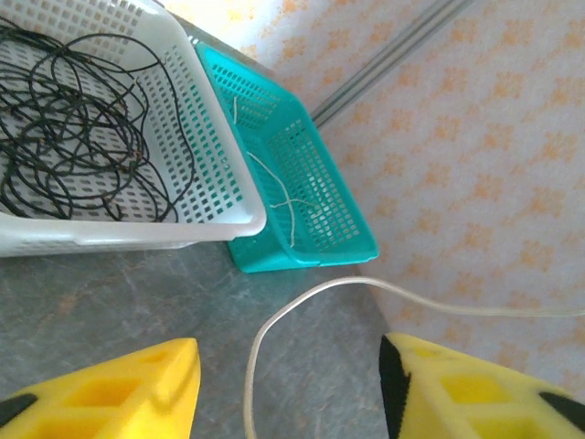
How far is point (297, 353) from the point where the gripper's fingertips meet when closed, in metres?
0.403

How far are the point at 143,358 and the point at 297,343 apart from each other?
0.427 meters

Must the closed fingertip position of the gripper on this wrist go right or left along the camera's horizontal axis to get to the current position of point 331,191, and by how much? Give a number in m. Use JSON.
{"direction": "right", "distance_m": 0.075}

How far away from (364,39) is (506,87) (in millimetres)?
280

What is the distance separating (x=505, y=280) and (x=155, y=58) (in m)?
0.679

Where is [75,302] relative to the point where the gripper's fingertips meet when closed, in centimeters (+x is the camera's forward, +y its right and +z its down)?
(20.9, -18.2, 3.5)

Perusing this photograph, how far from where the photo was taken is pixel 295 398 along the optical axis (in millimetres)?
428

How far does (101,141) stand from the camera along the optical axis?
406 mm

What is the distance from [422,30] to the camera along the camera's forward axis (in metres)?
0.712

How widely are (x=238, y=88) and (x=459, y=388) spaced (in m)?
0.595

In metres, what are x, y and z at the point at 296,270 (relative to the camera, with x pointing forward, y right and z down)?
(0.571, 0.014, 0.079)

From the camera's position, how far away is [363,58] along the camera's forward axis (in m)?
0.756

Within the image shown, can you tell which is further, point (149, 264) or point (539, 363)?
point (539, 363)

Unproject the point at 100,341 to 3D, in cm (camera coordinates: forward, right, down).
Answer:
(30.1, -15.9, 10.2)

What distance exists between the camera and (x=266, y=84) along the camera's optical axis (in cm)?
62.1

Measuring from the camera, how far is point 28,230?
0.667 feet

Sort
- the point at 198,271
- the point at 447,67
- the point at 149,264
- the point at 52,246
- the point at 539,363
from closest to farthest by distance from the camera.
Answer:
the point at 52,246
the point at 149,264
the point at 198,271
the point at 539,363
the point at 447,67

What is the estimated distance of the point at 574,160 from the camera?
59.3cm

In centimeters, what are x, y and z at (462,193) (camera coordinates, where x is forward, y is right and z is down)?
(69.0, 33.7, -5.2)

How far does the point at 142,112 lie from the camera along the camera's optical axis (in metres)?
0.453

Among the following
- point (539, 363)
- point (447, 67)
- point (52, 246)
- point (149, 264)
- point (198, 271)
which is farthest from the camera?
point (447, 67)

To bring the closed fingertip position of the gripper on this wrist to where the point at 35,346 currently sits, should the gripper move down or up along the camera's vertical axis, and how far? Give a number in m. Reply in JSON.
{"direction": "down", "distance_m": 0.059}

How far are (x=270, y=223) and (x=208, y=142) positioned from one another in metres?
0.128

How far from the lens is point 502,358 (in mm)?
643

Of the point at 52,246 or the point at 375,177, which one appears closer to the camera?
the point at 52,246

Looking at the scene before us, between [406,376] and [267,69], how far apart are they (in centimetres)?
68.6

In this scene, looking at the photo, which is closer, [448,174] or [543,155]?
[543,155]
